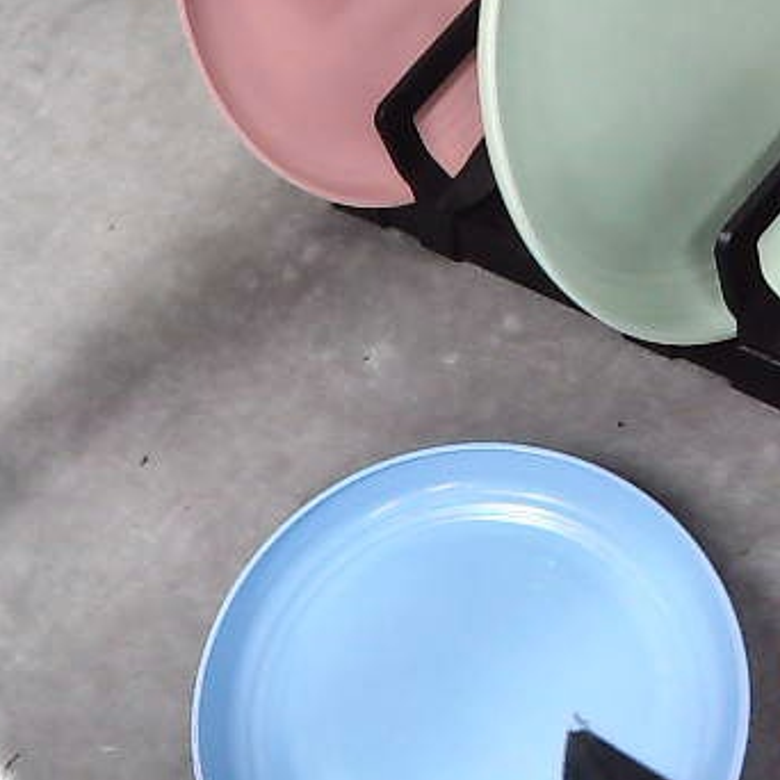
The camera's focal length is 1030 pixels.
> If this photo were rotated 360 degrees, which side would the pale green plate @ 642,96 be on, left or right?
Right
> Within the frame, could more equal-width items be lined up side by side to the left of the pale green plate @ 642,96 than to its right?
Yes
